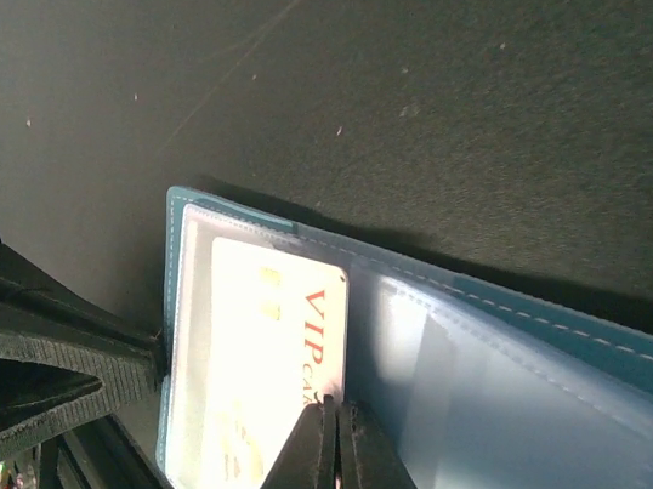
Q1. Say the move that gets the fingers lined up with the thin credit card. [inches] Answer in JSON. Count right and down as positive.
A1. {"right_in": -0.5, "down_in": -0.6}

Q2. What's the remaining forward stroke to the thin credit card? [inches] Answer in JSON.
A2. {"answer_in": 0.9}

Q3. What distance is the card holder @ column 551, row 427 from the camera at? [inches] Answer in JSON.
A3. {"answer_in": 3.0}

Q4. Tell me the sideways offset of the card holder relative to the end effector. [inches] Answer in JSON. Count right as positive.
A4. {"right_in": 1.3}

